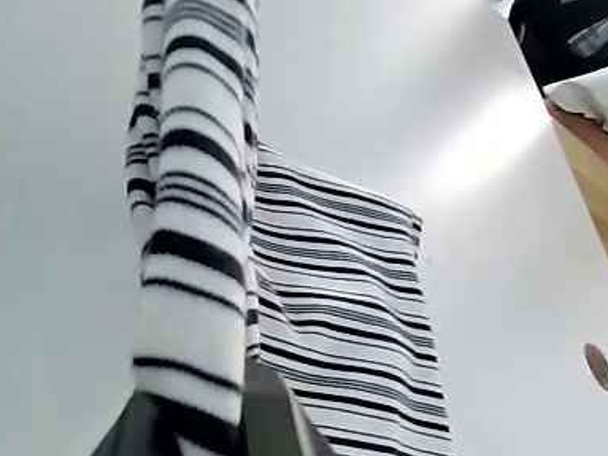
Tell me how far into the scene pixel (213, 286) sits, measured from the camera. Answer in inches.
2.5 in

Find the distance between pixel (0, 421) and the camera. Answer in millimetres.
148 mm

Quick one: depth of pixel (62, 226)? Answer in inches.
8.1 in

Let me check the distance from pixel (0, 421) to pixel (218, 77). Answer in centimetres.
14.4 cm

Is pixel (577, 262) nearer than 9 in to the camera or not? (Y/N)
N

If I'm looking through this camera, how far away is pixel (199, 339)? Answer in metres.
0.061 m

